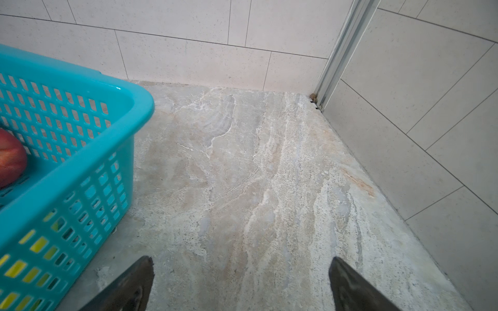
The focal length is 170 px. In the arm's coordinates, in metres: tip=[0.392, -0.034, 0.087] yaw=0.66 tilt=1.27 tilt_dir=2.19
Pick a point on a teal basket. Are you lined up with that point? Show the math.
Teal basket: pixel (78, 203)
Going straight down, the gripper lands at: (227, 297)
Offset right in the picture ≈ -0.102 m
Offset up in the picture ≈ 0.032 m
Picture right, in the arm's axes = (cos(yaw), sin(yaw)) = (cos(0.66), sin(0.66)) = (0.790, 0.613)
Picture up, in the arm's axes = (-sin(yaw), cos(yaw)) = (-0.613, 0.790)
Move = offset right · picture right + offset up · picture up = -0.102 · (0.790, 0.613) + 0.032 · (-0.613, 0.790) = (-0.100, -0.037) m
Goal = tip + move = (0.392, -0.034) + (-0.100, -0.037) = (0.292, -0.071) m
Distance to move = √((-0.100)² + (-0.037)²) = 0.107 m
Lined up (within 0.02 m)? 0.107 ≥ 0.02, so no
